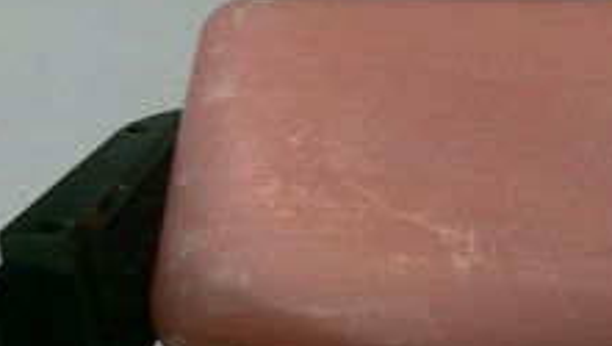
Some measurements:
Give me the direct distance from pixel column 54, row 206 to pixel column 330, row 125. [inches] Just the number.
1.3
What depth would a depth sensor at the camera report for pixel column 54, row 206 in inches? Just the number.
2.9
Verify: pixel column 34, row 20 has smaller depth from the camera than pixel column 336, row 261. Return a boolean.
False
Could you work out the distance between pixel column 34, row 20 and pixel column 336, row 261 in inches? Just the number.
9.1
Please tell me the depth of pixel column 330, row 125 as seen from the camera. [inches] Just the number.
3.0
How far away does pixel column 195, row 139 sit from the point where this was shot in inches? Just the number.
3.2
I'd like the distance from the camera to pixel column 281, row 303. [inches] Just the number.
2.7
